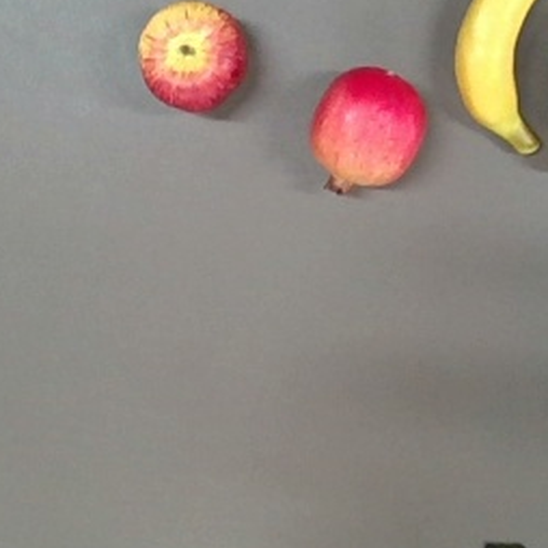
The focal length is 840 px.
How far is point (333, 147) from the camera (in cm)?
54.3
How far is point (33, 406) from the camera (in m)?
0.652
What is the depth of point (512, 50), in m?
0.554
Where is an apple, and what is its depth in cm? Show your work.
Position in the image: (190, 46)
Opposite edges: (193, 1), (193, 111)
Span in pixels = 111 − 1 = 110 px
Physical span ≈ 6.9 cm
Distance from the camera = focal length × physical span / span in pixels = 840 × 6.9 / 110 = 52.7 cm
